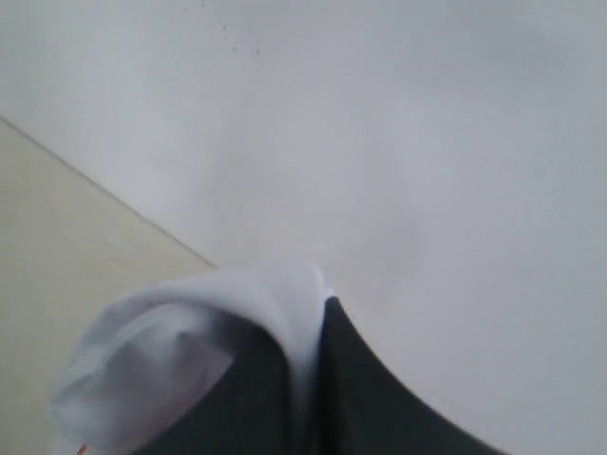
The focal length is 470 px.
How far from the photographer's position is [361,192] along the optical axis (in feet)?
1.053

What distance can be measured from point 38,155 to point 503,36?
608mm

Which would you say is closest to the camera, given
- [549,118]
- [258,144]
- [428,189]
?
[549,118]

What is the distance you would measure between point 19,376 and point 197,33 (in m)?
0.333

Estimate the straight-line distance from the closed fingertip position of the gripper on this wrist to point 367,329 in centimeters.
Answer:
30.7

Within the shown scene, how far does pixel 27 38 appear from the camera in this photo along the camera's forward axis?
0.487 m

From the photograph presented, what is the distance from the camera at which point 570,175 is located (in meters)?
0.229

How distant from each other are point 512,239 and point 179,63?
0.268 metres

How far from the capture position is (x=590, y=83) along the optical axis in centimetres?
20.2

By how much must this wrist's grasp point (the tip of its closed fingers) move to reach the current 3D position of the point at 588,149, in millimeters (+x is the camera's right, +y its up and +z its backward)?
(132, 59, -97)

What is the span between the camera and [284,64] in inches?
11.80

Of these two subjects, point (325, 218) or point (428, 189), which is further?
point (325, 218)

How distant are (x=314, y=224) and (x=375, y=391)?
11.71 inches

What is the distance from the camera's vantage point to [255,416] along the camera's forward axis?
0.222 ft

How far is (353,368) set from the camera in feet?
0.271

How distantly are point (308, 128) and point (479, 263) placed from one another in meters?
0.140

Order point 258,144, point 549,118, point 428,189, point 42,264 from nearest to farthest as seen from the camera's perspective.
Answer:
point 549,118, point 428,189, point 258,144, point 42,264

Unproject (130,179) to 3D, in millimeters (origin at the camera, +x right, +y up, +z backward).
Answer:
(-194, 32, -531)

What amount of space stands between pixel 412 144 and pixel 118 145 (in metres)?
0.349

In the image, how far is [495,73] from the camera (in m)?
0.223

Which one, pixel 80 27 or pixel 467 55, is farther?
pixel 80 27

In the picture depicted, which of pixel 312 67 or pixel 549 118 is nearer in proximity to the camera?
pixel 549 118

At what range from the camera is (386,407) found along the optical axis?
2.78 inches

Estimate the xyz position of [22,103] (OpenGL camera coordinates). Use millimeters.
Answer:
(-349, 130, -588)

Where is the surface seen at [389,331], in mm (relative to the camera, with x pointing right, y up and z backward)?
(73, -104, -395)

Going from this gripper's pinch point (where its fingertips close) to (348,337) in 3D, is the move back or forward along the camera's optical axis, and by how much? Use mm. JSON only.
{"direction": "back", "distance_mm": 26}

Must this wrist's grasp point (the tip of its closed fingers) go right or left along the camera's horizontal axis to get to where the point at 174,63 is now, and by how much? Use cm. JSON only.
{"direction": "left", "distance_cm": 9.8}
